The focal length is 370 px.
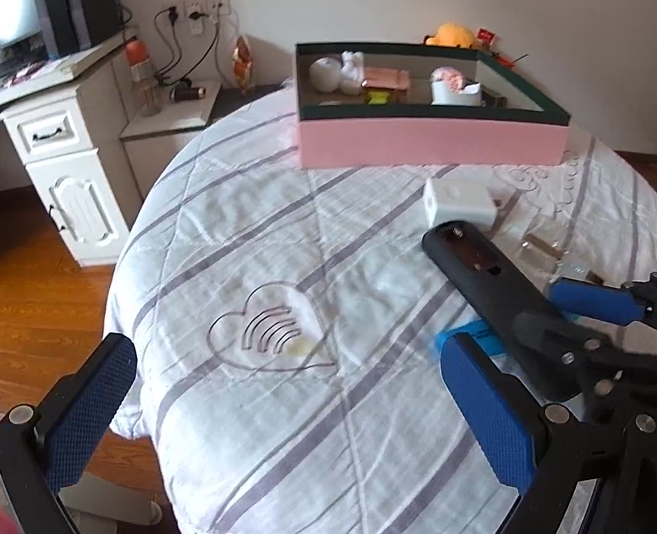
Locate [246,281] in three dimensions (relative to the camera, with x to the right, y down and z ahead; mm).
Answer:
(-50, 9, 224)

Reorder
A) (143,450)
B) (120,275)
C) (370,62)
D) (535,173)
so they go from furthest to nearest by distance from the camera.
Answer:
(143,450)
(370,62)
(535,173)
(120,275)

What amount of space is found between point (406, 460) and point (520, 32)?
1718mm

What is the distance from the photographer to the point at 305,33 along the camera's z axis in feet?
3.82

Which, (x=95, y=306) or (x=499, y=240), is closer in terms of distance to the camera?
(x=499, y=240)

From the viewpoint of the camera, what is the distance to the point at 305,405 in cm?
17.2

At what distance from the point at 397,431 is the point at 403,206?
171 millimetres

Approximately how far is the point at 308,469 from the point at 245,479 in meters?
0.03

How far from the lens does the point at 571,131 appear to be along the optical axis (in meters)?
0.39

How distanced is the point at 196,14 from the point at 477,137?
1.23 metres

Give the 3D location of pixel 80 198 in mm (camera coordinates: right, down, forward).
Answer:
(-769, -199, 946)

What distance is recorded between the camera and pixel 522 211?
0.907ft

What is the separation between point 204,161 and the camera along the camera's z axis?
0.32 metres

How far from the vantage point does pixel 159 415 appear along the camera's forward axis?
0.17m

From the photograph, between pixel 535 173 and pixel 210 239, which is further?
pixel 535 173

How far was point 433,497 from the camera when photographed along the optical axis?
0.14 metres

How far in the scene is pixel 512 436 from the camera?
7.0 cm
